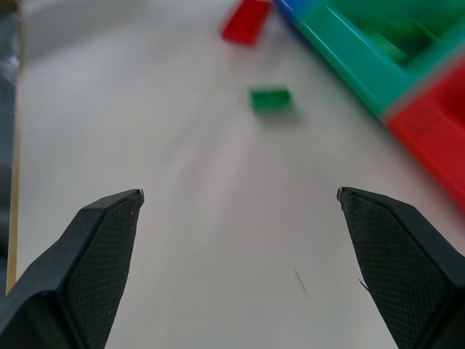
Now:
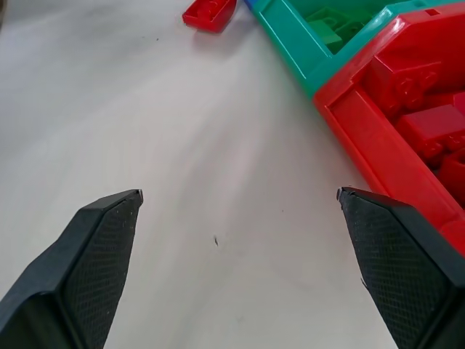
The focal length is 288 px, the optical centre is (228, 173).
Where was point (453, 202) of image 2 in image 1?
out of view
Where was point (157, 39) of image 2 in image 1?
[189, 54]
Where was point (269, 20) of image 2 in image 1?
[317, 32]
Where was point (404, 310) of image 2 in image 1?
on the gripper
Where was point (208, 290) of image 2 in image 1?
out of view
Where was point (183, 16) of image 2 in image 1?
[221, 29]
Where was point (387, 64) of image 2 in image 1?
out of view
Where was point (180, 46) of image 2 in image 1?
[215, 60]
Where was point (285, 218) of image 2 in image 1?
hidden
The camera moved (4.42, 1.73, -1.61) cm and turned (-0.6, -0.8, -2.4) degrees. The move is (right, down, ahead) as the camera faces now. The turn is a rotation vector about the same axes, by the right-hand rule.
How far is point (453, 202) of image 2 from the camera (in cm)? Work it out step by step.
In image 1: out of view, so can't triangulate
Depth by eye ≈ 13.7 cm
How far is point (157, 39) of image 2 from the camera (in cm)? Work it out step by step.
In image 1: (189, 54)
Lens distortion: small
With the camera's turn undone = (189, 54) rotated by (0.6, 0.8, 2.4) degrees = (198, 49)
Shift in x = 198 - 157 = 41 px
Pixels from centre = 198 - 228 = -30 px
Depth = (focal length * move right - pixels from centre * move ahead) / shift = (288 * 4.42 - (-30) * (-1.61)) / 41 = (1272.96 - 48.3) / 41 = 1224.66 / 41 = 29.9 cm
